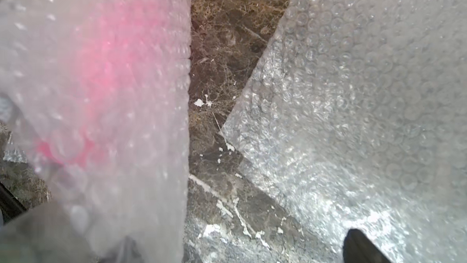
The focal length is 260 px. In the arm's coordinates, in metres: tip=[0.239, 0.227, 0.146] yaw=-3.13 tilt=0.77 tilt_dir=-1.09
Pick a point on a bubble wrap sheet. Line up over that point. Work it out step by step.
Bubble wrap sheet: at (422, 122)
Where the gripper would land: (309, 197)
Error right in the image ≈ 0.081 m
Error up in the image ≈ 0.051 m
Image right, in the arm's axes = (cos(yaw), sin(yaw)) = (cos(-3.13), sin(-3.13)) = (-1.000, -0.012)
Image up, in the arm's axes = (-sin(yaw), cos(yaw)) = (0.012, -1.000)
Move = error right · image right + error up · image up = 0.081 · (-1.000, -0.012) + 0.051 · (0.012, -1.000) = (-0.080, -0.052) m
New position = tip + move = (0.239, 0.227) + (-0.080, -0.052) = (0.159, 0.175) m
Distance to move = √((-0.080)² + (-0.052)²) = 0.095 m
Lined up before the move (within 0.02 m)? 0.095 ≥ 0.02, so no
